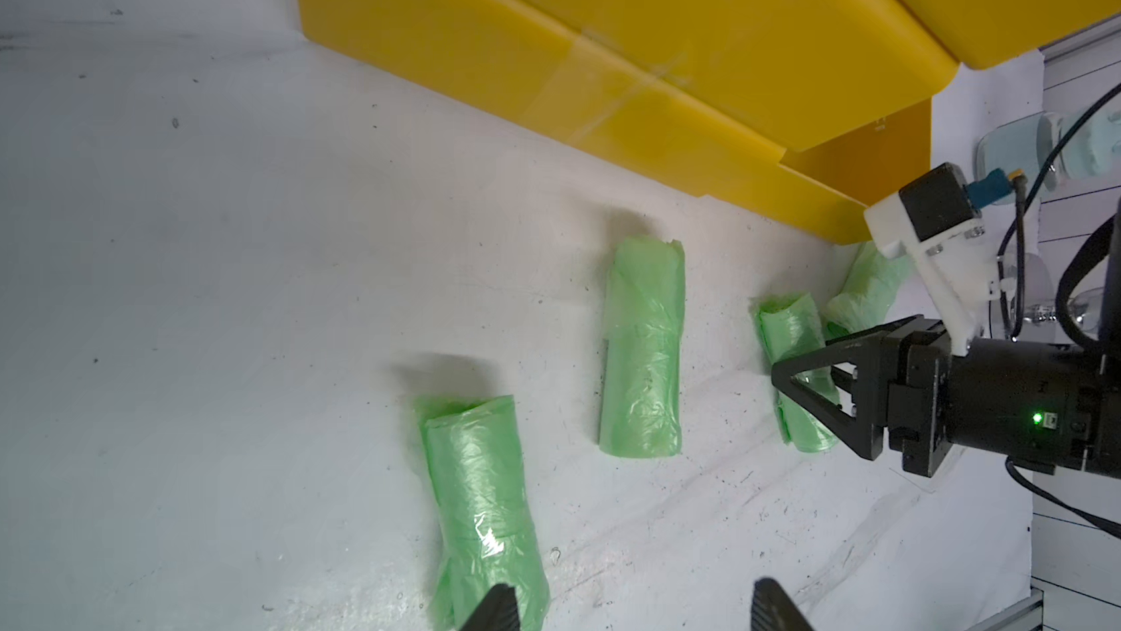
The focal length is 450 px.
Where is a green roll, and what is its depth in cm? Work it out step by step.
Position in the image: (640, 430)
Edges: (607, 346), (679, 348)
Apparent span = sqrt((679 - 607)**2 + (348 - 346)**2) = 72 px
Actual span ~ 3.8 cm
Depth = focal length * actual span / apparent span = 450 * 3.8 / 72 = 23.8 cm
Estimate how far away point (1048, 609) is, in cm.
60.1
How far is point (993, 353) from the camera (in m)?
0.232
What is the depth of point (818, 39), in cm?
14.3
